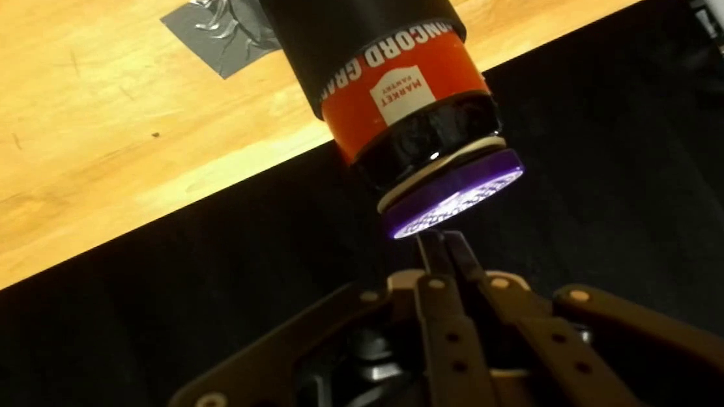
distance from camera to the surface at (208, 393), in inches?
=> about 3.5 inches
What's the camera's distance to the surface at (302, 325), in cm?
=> about 10.9 centimetres
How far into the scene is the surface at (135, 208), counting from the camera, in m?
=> about 0.403 metres
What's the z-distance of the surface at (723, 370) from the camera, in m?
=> about 0.096 metres
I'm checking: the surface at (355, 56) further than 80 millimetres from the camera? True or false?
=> true
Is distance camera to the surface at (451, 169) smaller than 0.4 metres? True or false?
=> true
